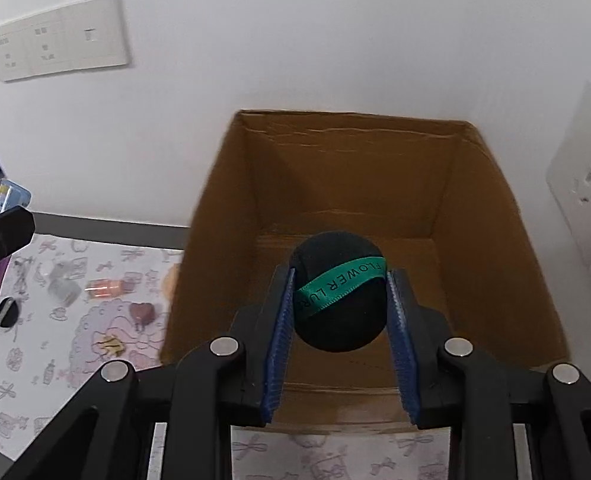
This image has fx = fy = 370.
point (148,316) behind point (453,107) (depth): 0.11 m
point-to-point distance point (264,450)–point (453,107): 0.44 m
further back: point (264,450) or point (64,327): point (64,327)
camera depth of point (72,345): 0.44 m
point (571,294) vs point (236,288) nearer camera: point (571,294)
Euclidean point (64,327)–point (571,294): 0.60 m
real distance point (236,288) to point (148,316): 0.16 m
